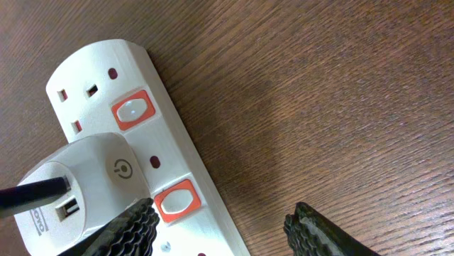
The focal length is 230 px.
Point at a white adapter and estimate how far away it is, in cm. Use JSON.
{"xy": [96, 163], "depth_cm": 9.4}
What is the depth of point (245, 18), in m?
0.129
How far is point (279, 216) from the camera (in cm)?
12.6
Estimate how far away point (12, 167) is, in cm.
20.6
